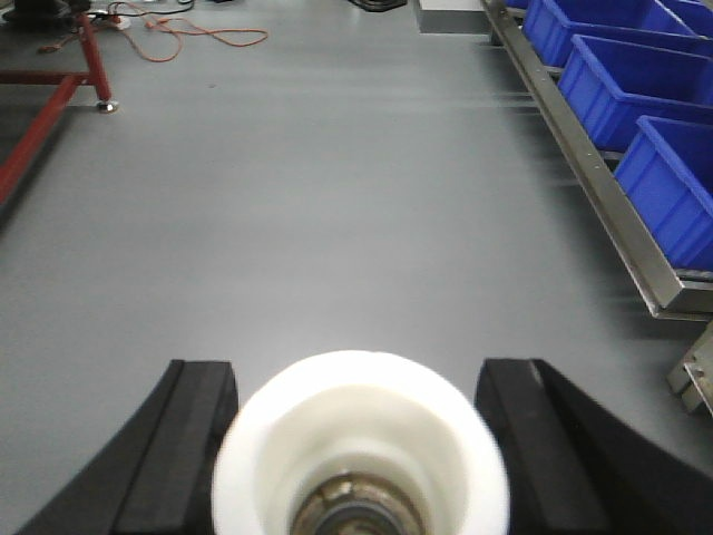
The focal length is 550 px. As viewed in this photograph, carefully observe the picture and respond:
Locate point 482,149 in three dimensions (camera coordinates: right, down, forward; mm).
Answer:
(470, -368, 2043)

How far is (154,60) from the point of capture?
2.463 metres

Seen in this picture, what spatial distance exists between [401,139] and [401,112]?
0.655 ft

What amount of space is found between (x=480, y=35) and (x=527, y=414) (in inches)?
114.32

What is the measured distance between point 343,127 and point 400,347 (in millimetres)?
1033

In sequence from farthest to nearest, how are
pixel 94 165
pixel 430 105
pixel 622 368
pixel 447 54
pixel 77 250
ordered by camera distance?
pixel 447 54
pixel 430 105
pixel 94 165
pixel 77 250
pixel 622 368

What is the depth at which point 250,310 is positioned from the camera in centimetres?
148.0

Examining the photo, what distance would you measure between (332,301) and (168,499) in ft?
4.694

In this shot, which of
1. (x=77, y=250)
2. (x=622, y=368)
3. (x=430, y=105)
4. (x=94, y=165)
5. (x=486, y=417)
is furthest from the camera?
(x=430, y=105)

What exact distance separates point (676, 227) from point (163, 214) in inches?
55.63

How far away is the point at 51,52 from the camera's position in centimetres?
242.6

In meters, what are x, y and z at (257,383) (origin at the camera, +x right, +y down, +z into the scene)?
(-0.234, 0.322, 1.320)

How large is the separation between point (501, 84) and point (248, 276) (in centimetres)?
148.2

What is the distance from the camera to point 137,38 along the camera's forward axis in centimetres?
261.4

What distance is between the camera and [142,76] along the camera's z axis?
7.760 feet

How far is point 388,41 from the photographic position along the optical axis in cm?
267.0

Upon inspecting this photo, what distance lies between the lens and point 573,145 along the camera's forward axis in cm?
157.5

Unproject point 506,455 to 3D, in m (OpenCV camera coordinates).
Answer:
(0.028, 0.038, 0.102)

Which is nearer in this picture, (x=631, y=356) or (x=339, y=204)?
(x=631, y=356)

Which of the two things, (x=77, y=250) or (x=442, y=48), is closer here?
(x=77, y=250)

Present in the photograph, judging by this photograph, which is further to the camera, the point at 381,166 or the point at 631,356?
the point at 381,166

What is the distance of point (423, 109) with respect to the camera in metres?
2.238

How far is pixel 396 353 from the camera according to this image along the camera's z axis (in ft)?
4.570
